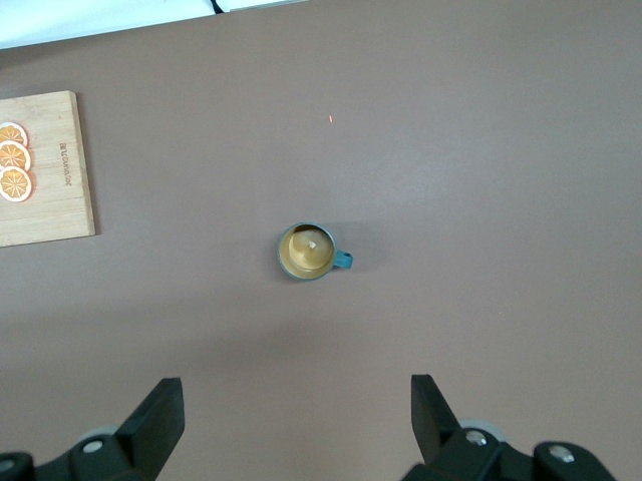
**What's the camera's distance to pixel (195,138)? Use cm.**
63.3

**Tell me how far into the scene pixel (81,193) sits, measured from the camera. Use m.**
0.630

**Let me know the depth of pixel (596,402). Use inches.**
24.5

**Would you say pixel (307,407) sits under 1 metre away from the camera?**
yes

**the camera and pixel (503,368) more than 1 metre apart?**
no

